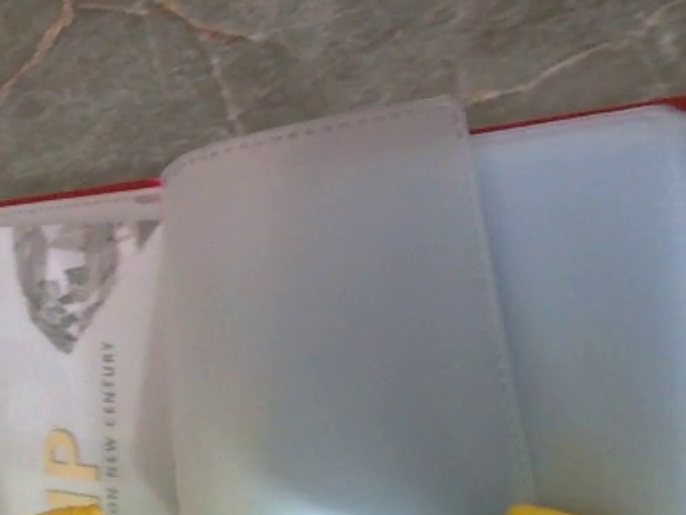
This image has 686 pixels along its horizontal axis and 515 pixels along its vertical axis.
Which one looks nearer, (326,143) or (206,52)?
(326,143)

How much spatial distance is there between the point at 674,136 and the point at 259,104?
0.206 feet

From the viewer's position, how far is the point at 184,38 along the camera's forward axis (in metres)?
0.123

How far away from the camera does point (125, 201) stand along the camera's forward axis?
0.115 m

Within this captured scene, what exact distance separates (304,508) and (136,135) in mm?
73

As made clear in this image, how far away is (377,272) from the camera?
0.093 m

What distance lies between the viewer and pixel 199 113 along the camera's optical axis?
121 millimetres

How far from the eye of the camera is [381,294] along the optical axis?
9.3 centimetres

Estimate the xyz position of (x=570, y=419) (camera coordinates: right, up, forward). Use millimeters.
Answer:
(28, -20, 88)

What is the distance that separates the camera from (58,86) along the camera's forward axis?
13.4 cm

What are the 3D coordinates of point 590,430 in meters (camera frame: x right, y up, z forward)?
(0.030, -0.021, 0.087)

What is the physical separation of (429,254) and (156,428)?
5.4 centimetres

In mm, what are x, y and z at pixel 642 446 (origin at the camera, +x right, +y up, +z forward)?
(36, -23, 85)

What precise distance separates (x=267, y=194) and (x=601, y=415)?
0.051m

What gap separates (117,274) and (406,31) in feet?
0.198

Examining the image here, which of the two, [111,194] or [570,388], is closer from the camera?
[570,388]

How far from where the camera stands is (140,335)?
112 mm

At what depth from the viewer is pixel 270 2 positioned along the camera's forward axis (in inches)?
4.57

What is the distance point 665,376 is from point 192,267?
0.209 feet

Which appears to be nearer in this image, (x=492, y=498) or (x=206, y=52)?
(x=492, y=498)

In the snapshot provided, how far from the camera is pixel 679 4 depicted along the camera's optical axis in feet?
0.306
